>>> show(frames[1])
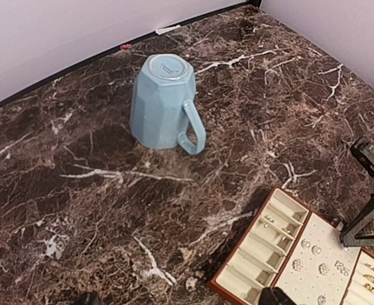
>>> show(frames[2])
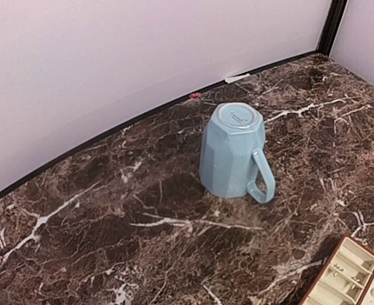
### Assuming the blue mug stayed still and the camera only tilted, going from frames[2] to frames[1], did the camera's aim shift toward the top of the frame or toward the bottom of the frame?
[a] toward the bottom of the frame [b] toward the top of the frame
a

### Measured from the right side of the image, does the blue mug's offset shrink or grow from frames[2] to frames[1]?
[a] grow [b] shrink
a

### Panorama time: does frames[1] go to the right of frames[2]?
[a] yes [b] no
a

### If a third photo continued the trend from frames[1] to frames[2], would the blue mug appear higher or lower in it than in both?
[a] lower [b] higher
a

